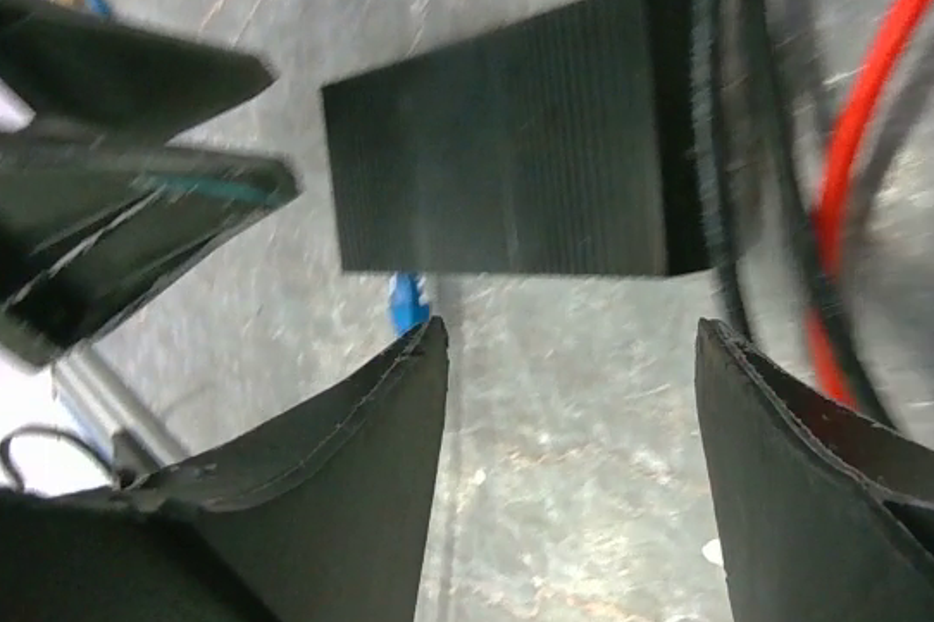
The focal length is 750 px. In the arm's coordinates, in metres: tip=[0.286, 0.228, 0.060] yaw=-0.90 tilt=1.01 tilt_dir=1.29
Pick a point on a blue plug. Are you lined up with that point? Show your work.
Blue plug: at (407, 300)
Going straight down, the gripper lands at: (713, 298)
Error right in the image ≈ -0.110 m
Error up in the image ≈ -0.013 m
Image right, in the arm's axes = (cos(yaw), sin(yaw)) = (cos(-0.90), sin(-0.90)) = (0.622, -0.783)
Image up, in the arm's axes = (-sin(yaw), cos(yaw)) = (0.783, 0.622)
Move = error right × image right + error up × image up = -0.110 × (0.622, -0.783) + (-0.013) × (0.783, 0.622) = (-0.079, 0.078) m
Goal = tip + move = (0.286, 0.228) + (-0.079, 0.078) = (0.207, 0.306) m
Distance to move = √((-0.079)² + 0.078²) = 0.111 m
Lined up (within 0.02 m)? 0.111 ≥ 0.02, so no
